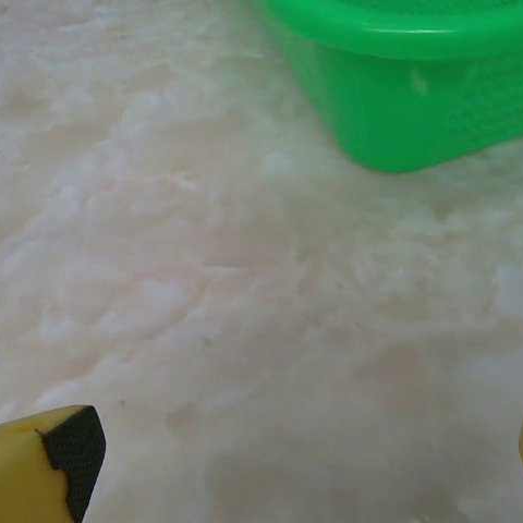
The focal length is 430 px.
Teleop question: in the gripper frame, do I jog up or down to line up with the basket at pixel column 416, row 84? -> up
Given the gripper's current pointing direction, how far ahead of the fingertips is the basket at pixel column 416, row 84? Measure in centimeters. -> 10.5
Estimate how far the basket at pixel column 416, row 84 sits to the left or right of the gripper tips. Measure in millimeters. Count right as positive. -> 40
